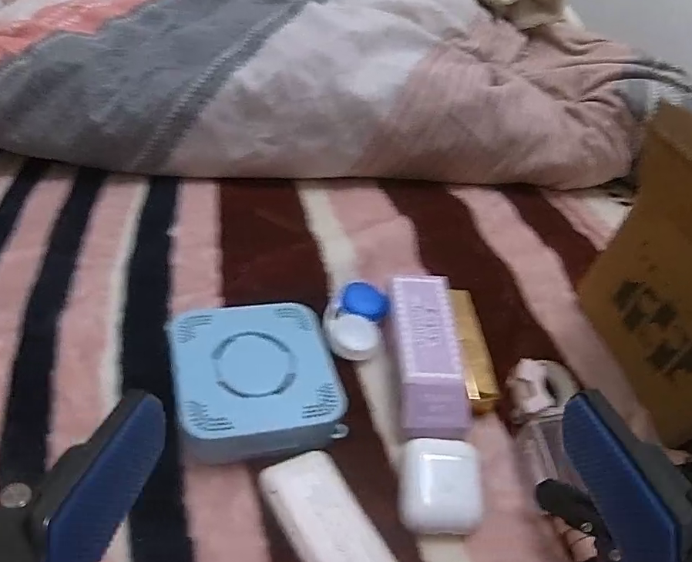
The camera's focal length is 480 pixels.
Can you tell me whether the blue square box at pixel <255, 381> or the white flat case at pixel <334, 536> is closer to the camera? the white flat case
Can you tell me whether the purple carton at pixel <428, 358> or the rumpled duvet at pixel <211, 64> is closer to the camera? the purple carton
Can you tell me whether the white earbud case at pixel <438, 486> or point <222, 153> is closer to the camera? the white earbud case at pixel <438, 486>
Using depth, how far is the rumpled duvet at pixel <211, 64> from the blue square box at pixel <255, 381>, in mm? approx. 296 millimetres
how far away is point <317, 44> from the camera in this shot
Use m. approx. 0.395 metres
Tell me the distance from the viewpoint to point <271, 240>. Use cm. approx. 34.7 centimetres
